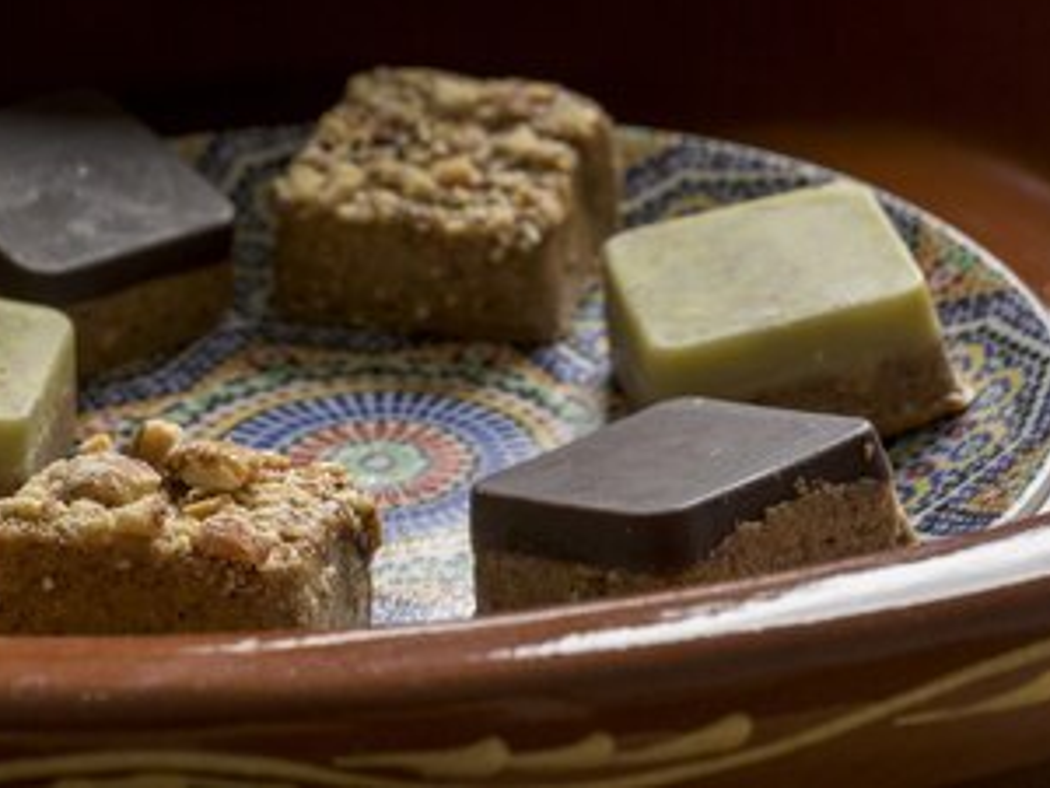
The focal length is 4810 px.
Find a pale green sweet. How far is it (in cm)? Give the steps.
Pixel: (775, 306)
Endpoints: (607, 299), (932, 309)
Size in pixels = √((932 − 607)² + (309 − 299)²) = 325 px
True size ≈ 3.5 cm
Depth = focal length × true size / size in pixels = 4810 × 3.5 / 325 = 51.8 cm
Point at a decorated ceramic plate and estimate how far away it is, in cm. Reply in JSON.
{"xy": [376, 404], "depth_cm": 54.5}
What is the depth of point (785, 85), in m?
0.608
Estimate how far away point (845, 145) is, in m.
0.597
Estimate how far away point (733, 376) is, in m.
0.518
